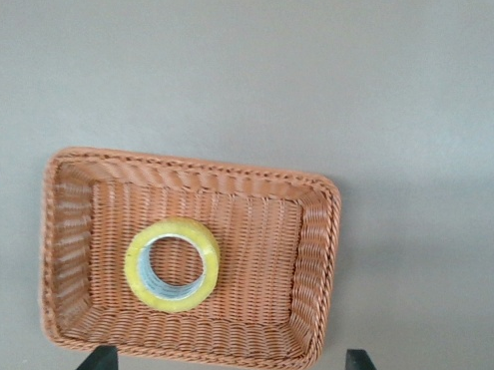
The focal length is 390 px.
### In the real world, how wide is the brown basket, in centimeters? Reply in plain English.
The true width of the brown basket is 24.5 cm.

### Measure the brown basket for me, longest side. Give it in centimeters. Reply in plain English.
Measured end to end, the brown basket is approximately 34.4 cm.

